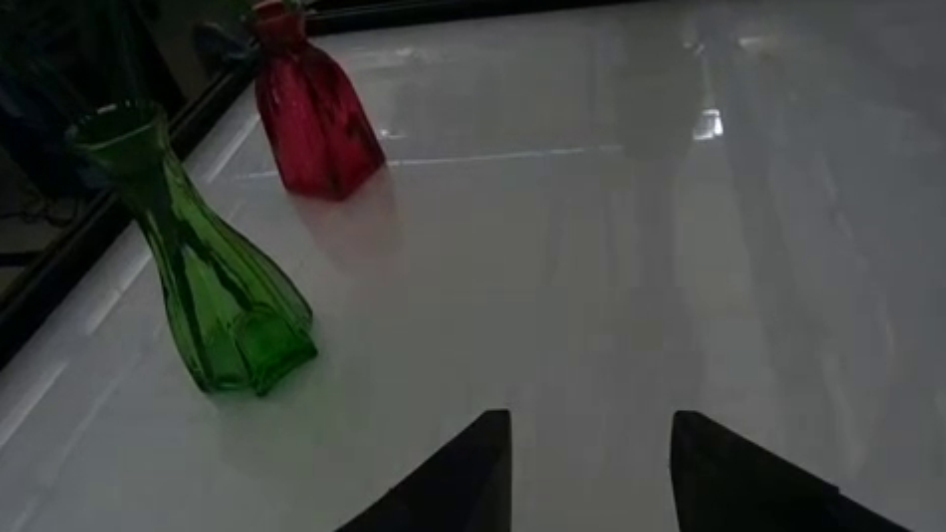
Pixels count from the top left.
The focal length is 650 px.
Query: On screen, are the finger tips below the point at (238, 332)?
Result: Yes
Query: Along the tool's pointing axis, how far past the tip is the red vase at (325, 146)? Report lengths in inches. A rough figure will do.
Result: 12in
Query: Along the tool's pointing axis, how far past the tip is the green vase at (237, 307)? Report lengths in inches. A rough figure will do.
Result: 7in
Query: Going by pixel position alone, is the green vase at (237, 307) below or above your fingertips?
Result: Above
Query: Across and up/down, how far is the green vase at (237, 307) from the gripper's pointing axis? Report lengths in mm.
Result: Left by 146mm, down by 32mm
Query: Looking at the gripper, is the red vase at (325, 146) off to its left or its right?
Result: Left
